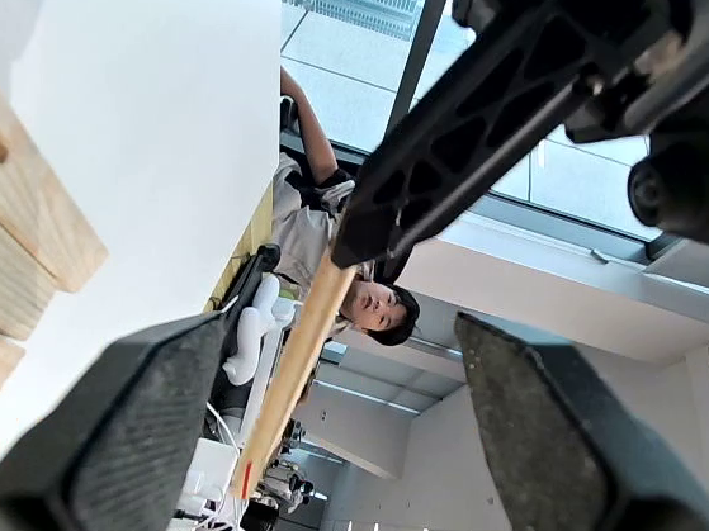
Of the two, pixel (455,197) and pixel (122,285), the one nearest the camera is pixel (455,197).
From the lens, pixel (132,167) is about 27.5 cm away.
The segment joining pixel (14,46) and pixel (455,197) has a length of 19.9 cm.
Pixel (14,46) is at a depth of 16.6 cm.
